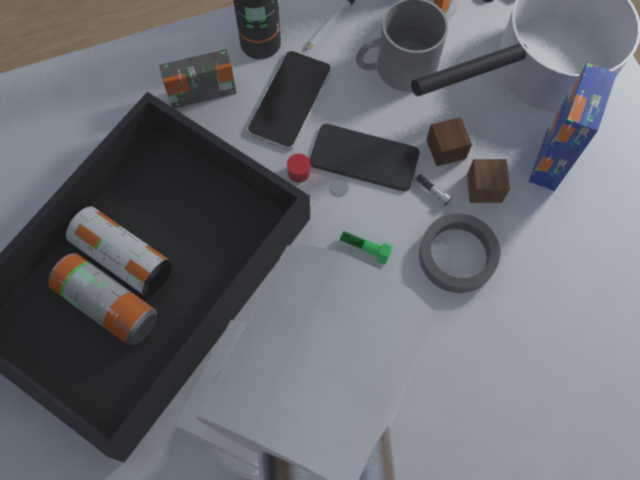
[request] Work out how far the block at (488, 181) is from the camera's viewpoint. Report lengths in centimetres. A rough figure will do.
[reply] 97 cm
[request] is the can at (102, 299) more distant from the lens than the pencil at (329, 23)
Reply YES or NO.
[reply] NO
[request] The pencil at (329, 23) is how far from the block at (488, 181)? Report lengths in centimetres. A rough figure will do.
[reply] 34 cm
[request] How far into the scene is the cube at (448, 141), counting from the camera? Report lengths in centimetres. A rough figure will do.
[reply] 99 cm
[request] distance from camera to the spot at pixel (69, 48)? Report lengths in centimetres. A rough figure will do.
[reply] 213 cm
[request] What is the depth value of the spot at pixel (429, 9)? Report lengths in centimetres. A rough figure will do.
[reply] 102 cm
[request] does the camera sit more than 200 cm from the spot at pixel (89, 428)
Reply YES or NO.
[reply] NO
[request] Need the farther of the spot at pixel (78, 260) and the spot at pixel (456, 23) from the camera.
[reply] the spot at pixel (456, 23)
